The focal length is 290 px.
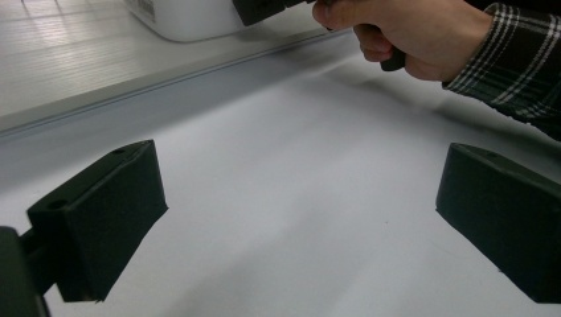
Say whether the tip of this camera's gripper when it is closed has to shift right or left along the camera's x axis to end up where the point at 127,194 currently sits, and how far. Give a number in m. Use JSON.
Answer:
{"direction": "left", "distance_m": 0.051}

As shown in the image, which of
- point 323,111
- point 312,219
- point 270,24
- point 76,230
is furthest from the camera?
point 270,24

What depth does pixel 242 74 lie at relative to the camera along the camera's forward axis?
10.31 inches

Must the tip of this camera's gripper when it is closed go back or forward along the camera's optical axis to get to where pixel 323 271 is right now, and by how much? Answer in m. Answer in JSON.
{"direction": "forward", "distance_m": 0.039}

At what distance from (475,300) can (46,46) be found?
1.085 feet

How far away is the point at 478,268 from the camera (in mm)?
167

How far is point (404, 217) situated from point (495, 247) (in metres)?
0.11

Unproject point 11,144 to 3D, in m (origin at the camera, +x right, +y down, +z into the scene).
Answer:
(-0.161, -0.008, 0.170)

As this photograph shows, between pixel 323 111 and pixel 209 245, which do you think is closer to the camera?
pixel 209 245

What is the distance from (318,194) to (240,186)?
50 millimetres

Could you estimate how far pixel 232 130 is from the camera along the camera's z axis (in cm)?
21.1

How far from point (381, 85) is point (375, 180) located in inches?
5.27

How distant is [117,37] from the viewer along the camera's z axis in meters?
0.24

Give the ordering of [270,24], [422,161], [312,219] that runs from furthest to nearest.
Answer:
[270,24] → [422,161] → [312,219]

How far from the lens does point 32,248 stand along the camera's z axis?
0.06 m

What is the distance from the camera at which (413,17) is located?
0.712 feet

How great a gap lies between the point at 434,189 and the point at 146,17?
27.4 centimetres

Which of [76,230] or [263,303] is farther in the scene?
[263,303]

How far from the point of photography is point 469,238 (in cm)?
8.1

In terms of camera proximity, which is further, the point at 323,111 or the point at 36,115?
the point at 323,111

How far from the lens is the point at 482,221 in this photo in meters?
0.08

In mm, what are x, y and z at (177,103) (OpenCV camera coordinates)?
(-79, -42, 220)

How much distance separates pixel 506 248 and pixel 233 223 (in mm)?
122

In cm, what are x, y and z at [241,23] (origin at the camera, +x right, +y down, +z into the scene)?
(-3.7, -13.0, 27.4)

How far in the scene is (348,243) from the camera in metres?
0.16

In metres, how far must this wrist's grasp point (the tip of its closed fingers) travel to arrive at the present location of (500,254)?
0.07

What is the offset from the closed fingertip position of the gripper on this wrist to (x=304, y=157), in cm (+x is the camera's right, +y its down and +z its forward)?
(0.7, -0.3, 9.2)
